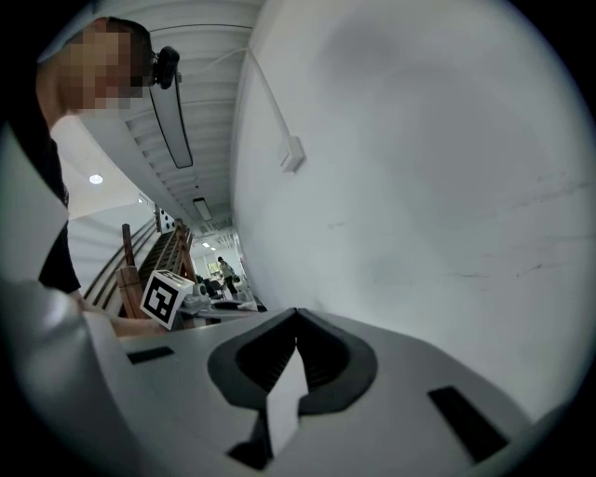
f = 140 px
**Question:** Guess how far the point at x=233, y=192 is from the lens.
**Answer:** 212.0 centimetres

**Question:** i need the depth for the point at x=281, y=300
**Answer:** 107.3 centimetres

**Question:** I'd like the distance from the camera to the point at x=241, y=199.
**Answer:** 153.4 centimetres

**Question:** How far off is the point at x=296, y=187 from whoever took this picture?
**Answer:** 47.1 centimetres

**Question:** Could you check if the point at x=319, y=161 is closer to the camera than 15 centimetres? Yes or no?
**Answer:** No

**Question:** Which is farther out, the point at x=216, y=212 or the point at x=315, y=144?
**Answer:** The point at x=216, y=212

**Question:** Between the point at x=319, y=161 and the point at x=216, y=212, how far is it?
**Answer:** 379.8 centimetres

